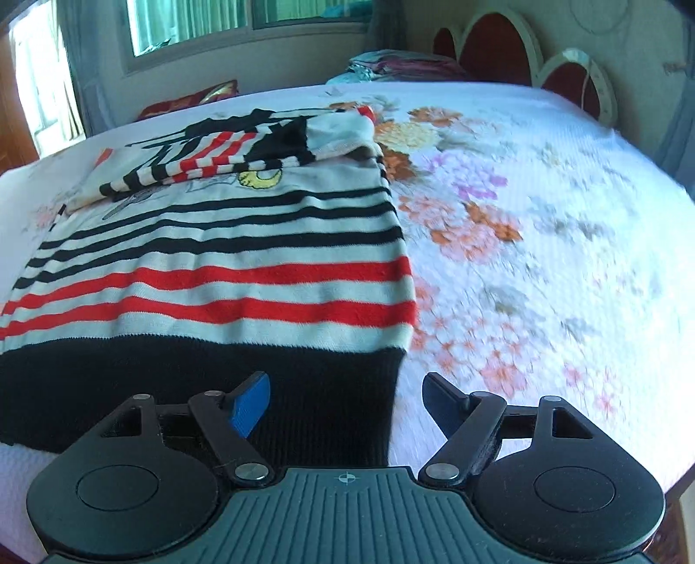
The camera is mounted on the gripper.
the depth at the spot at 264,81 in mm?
about 1648 mm
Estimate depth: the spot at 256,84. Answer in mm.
about 1647 mm
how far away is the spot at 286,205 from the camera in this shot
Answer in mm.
about 293 mm
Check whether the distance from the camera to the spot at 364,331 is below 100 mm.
no
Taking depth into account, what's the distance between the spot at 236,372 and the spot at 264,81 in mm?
about 2084 mm
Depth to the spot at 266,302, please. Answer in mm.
about 213 mm
